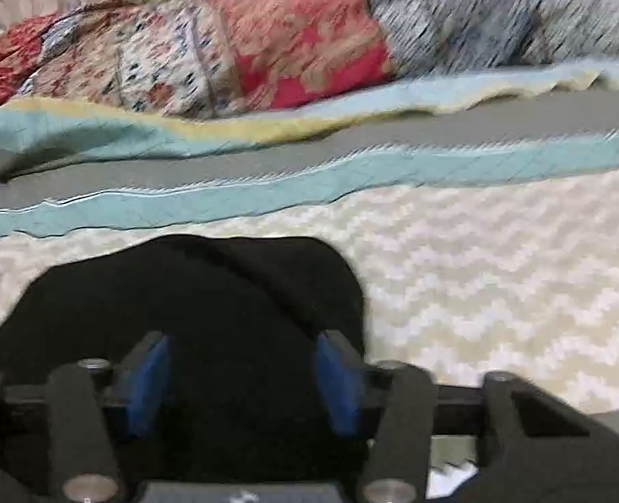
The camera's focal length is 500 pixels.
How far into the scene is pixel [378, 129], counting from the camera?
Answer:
around 24 in
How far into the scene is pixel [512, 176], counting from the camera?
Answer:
around 18 in
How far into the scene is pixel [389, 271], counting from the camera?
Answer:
around 14 in
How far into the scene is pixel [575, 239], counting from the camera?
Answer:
around 14 in
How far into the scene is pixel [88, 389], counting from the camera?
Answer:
around 3 in
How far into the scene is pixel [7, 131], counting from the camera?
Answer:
around 28 in
